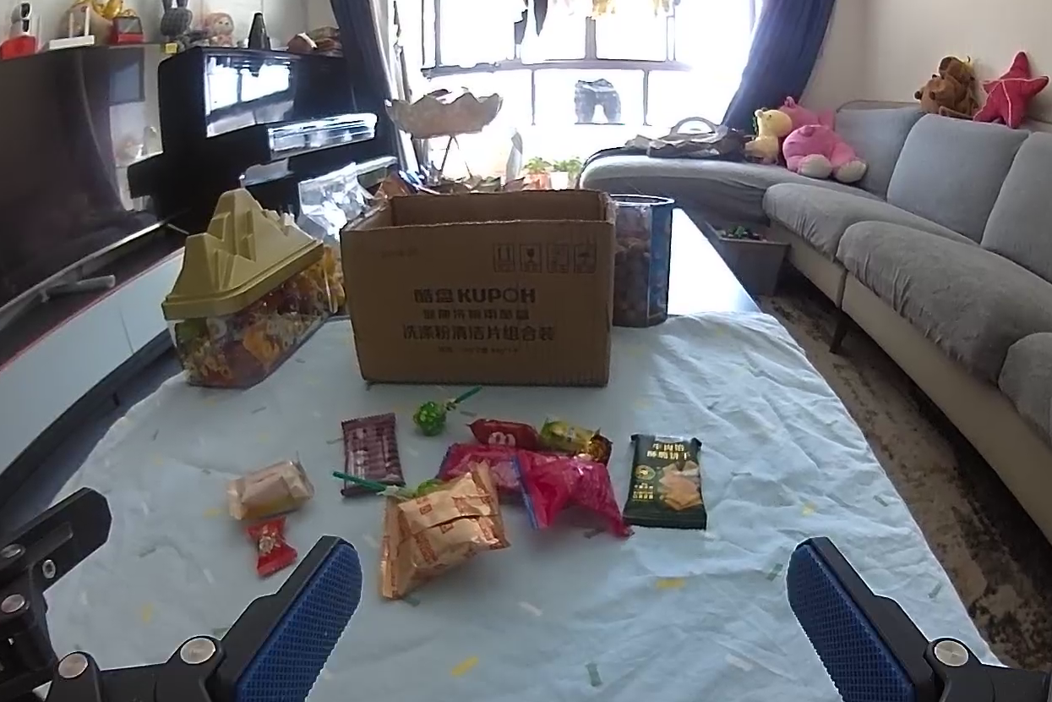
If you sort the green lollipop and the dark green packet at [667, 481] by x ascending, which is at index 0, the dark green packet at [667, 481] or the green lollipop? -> The green lollipop
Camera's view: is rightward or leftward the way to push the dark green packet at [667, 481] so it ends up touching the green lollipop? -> Leftward
